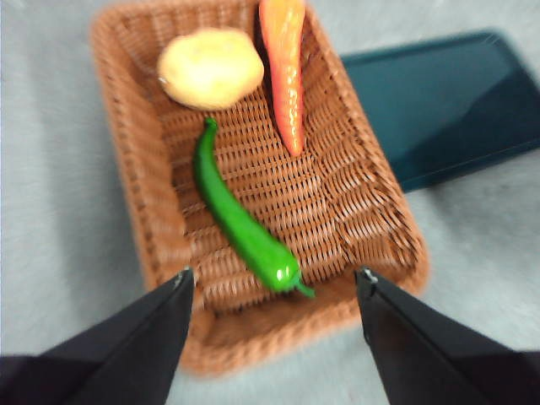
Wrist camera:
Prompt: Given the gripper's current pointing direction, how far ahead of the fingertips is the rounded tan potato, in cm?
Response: 20.5 centimetres

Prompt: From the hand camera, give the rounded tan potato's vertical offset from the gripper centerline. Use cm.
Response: Up: 6.5 centimetres

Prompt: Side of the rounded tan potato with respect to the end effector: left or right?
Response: Left

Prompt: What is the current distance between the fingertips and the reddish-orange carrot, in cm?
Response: 24.8 centimetres

